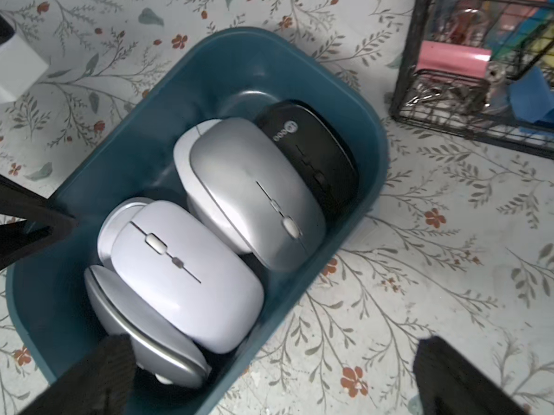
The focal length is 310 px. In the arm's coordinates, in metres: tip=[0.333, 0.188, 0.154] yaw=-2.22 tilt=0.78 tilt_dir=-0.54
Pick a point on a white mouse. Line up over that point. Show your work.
White mouse: pixel (171, 258)
Where the gripper would land: (298, 310)
Error right in the image ≈ -0.081 m
Error up in the image ≈ 0.032 m
Image right, in the arm's axes = (cos(yaw), sin(yaw)) = (cos(-2.22), sin(-2.22)) = (-0.605, -0.797)
Image up, in the arm's axes = (-sin(yaw), cos(yaw)) = (0.797, -0.605)
Move = error right × image right + error up × image up = -0.081 × (-0.605, -0.797) + 0.032 × (0.797, -0.605) = (0.075, 0.045) m
Goal = tip + move = (0.333, 0.188) + (0.075, 0.045) = (0.408, 0.233) m
Length of the move = √(0.075² + 0.045²) = 0.087 m
Lined up before the move (within 0.02 m)? 0.087 ≥ 0.02, so no
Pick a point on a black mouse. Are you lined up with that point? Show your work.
Black mouse: pixel (301, 132)
Where the gripper would land: (298, 310)
Error right in the image ≈ 0.006 m
Error up in the image ≈ 0.113 m
Image right, in the arm's axes = (cos(yaw), sin(yaw)) = (cos(-2.22), sin(-2.22)) = (-0.605, -0.797)
Image up, in the arm's axes = (-sin(yaw), cos(yaw)) = (0.797, -0.605)
Move = error right × image right + error up × image up = 0.006 × (-0.605, -0.797) + 0.113 × (0.797, -0.605) = (0.086, -0.073) m
Goal = tip + move = (0.333, 0.188) + (0.086, -0.073) = (0.419, 0.115) m
Length of the move = √(0.086² + (-0.073)²) = 0.113 m
Lined up (within 0.02 m)? 0.113 ≥ 0.02, so no
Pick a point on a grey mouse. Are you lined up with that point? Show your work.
Grey mouse: pixel (258, 190)
Where the gripper would land: (298, 310)
Error right in the image ≈ -0.023 m
Error up in the image ≈ 0.072 m
Image right, in the arm's axes = (cos(yaw), sin(yaw)) = (cos(-2.22), sin(-2.22)) = (-0.605, -0.797)
Image up, in the arm's axes = (-sin(yaw), cos(yaw)) = (0.797, -0.605)
Move = error right × image right + error up × image up = -0.023 × (-0.605, -0.797) + 0.072 × (0.797, -0.605) = (0.071, -0.025) m
Goal = tip + move = (0.333, 0.188) + (0.071, -0.025) = (0.404, 0.163) m
Length of the move = √(0.071² + (-0.025)²) = 0.075 m
Lined up (within 0.02 m)? 0.075 ≥ 0.02, so no
